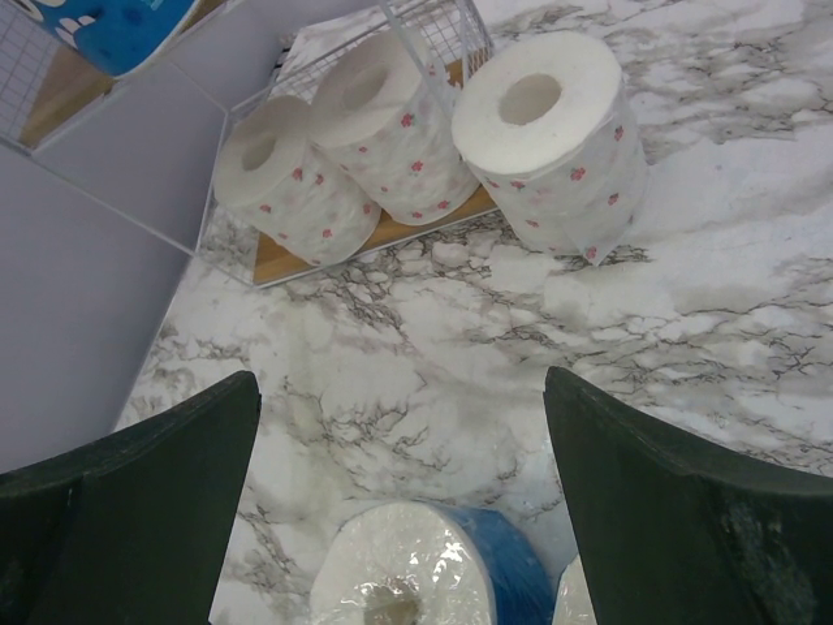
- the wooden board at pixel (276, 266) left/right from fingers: 14.6 cm to the left
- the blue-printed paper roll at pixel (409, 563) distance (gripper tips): 15.7 cm
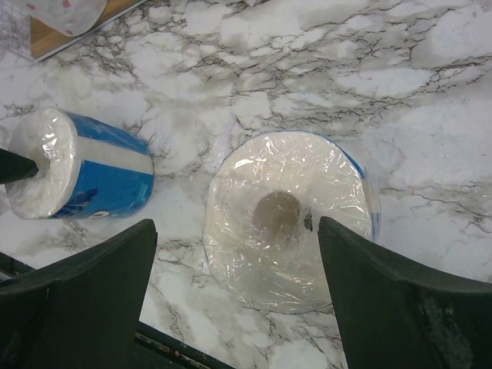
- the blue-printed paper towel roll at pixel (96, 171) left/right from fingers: 13.4 cm to the left
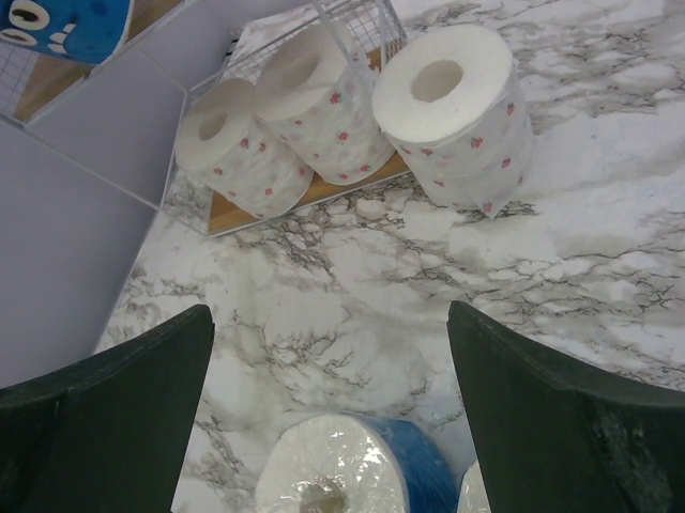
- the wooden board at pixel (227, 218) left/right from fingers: 14.5 cm to the left
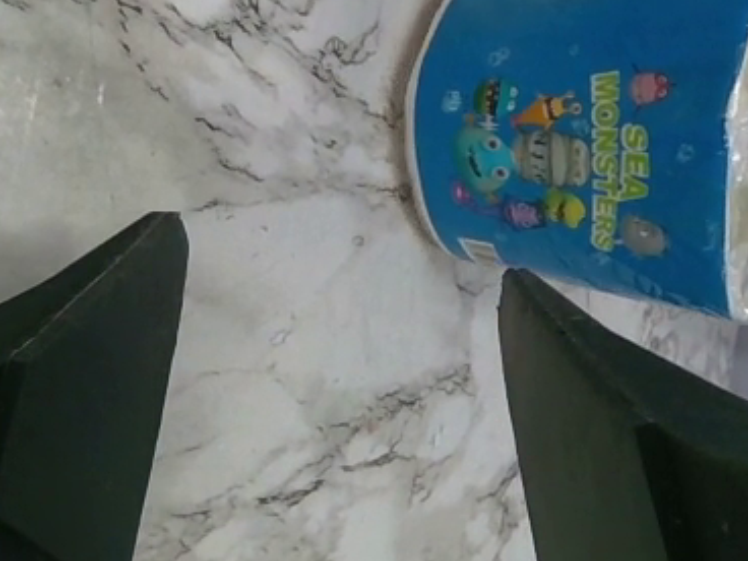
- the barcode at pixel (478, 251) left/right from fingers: 4.4 cm to the right
